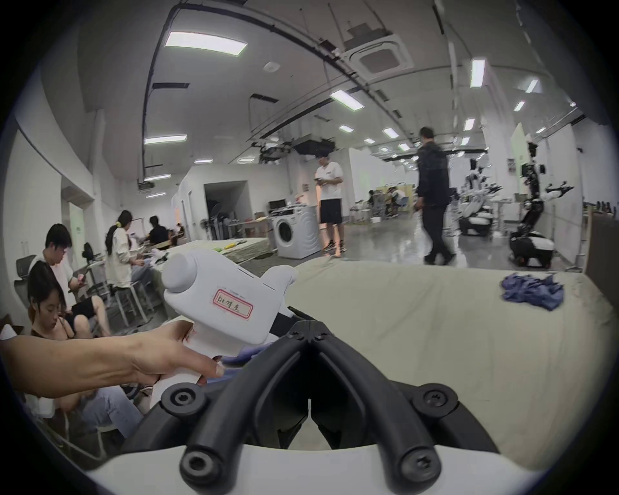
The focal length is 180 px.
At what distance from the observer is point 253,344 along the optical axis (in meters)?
0.162

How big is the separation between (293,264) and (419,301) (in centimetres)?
228.7

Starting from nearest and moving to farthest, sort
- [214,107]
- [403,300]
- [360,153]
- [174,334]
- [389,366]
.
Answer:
[174,334], [389,366], [403,300], [214,107], [360,153]

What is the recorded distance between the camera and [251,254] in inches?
70.14

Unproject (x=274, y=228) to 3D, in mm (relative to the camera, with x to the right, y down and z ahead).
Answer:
(-620, -354, 3210)

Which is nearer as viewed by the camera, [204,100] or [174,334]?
[174,334]

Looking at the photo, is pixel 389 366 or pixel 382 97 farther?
pixel 382 97

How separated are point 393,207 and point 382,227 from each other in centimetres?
175.7

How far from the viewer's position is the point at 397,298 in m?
0.639

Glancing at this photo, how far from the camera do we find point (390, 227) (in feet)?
15.904

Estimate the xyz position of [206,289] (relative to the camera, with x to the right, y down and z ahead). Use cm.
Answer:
(-9.3, 3.7, 14.6)

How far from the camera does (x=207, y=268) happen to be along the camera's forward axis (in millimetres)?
151

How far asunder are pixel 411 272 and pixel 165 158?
37.543 feet

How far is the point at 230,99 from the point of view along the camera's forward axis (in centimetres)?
471.0

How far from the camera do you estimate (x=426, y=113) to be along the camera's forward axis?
5.790 m

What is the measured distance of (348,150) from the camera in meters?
6.729

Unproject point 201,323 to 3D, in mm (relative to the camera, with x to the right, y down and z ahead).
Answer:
(-99, 69, 139)

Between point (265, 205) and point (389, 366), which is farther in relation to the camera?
point (265, 205)

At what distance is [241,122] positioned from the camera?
258.06 inches

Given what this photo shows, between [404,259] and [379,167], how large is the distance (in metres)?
6.483

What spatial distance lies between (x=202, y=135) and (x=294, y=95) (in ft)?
15.024

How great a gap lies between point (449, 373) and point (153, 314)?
2509 mm

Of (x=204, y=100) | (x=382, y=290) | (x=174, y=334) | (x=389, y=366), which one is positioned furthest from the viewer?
(x=204, y=100)
